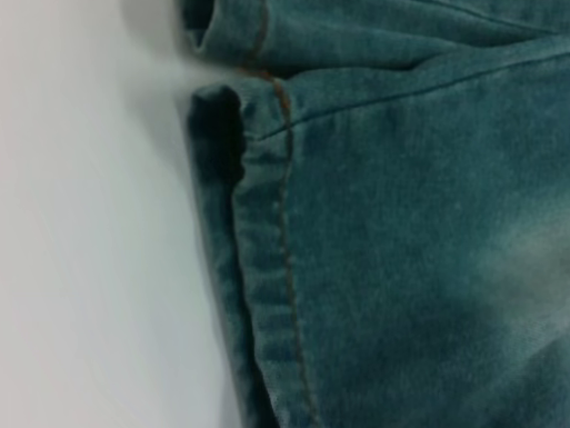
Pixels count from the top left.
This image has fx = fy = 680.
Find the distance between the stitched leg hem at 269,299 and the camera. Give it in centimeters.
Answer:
21.8 cm.
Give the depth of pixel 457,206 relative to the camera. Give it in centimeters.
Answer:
26.2 cm.
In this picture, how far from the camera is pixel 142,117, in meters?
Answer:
0.211 m.
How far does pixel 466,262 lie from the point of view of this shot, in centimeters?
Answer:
26.0 cm.
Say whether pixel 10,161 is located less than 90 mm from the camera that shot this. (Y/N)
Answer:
N.
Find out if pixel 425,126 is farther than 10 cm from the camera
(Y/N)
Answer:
Y.
